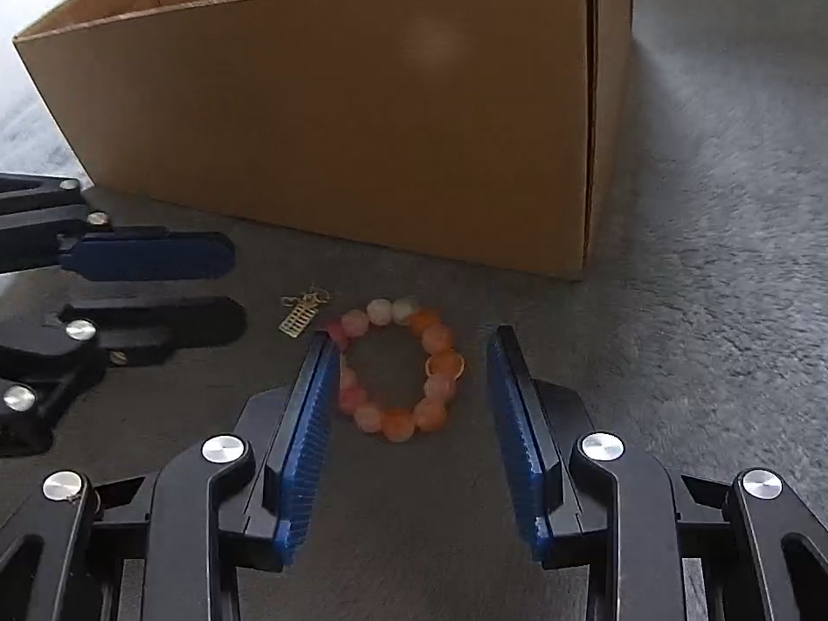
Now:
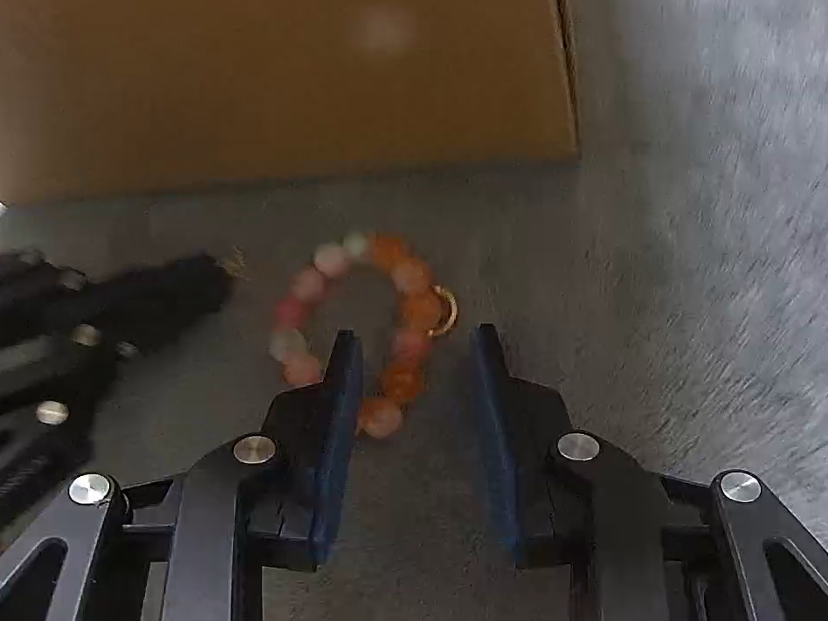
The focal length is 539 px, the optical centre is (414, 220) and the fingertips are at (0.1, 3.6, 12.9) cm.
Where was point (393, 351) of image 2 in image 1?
[421, 391]
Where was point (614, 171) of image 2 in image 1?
[604, 295]
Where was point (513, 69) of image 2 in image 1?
[542, 198]
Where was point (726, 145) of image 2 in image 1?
[695, 295]
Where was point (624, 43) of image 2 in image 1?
[641, 200]
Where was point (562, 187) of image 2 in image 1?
[561, 298]
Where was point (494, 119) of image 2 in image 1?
[525, 234]
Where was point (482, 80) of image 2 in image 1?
[521, 202]
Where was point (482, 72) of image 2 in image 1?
[522, 195]
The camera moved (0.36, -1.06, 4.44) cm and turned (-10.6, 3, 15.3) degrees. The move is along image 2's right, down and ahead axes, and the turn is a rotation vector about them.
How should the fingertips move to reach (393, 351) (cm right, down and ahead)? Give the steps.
Same point in image 1: (421, 391)
Lens distortion: small
With the camera's turn undone = (421, 391) rotated by (10.6, -3, -15.3) degrees = (423, 283)
Shift in y = 283 − 351 = -68 px
Pixels from centre = 283 − 220 = 63 px
Depth = (focal length × move down − pixels from centre × move ahead) ÷ shift = (539 × (-1.06) − 63 × 4.44) ÷ (-68) = (-571.34 − 279.72) ÷ (-68) = -851.06 ÷ (-68) = 12.5 cm
Right of the camera = (x − centre x) × depth ÷ focal length = (393 − 414) × 12.5 ÷ 539 = -0.5 cm
Down from the camera = (y − centre y) × depth ÷ focal length = (351 − 220) × 12.5 ÷ 539 = 3.0 cm
From the fingertips = (right, down, depth) − fingertips = (-0.5, 3.0, 12.5) − (0.1, 3.6, 12.9) = (-0.6, -0.6, -0.4) cm
Is that point where the fingertips would close? yes
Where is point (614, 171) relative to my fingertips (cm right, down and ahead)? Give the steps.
Same point in image 1: (604, 295)
Lens distortion: small
With the camera's turn undone = (604, 295) rotated by (10.6, -3, -15.3) degrees = (573, 147)
Shift in x = 573 − 614 = -41 px
Pixels from centre = 573 − 414 = 159 px
Depth = (focal length × move right − pixels from centre × move ahead) ÷ shift = (539 × 0.36 − 159 × 4.44) ÷ (-41) = (194.04 − 705.96) ÷ (-41) = -511.92 ÷ (-41) = 12.5 cm
Right of the camera ≈ 4.9 cm
Down from the camera ≈ -1.2 cm
From the fingertips = (right, down, depth) − fingertips = (4.9, -1.2, 12.5) − (0.1, 3.6, 12.9) = (4.8, -4.8, -0.4) cm
Is that point where the fingertips would close? no
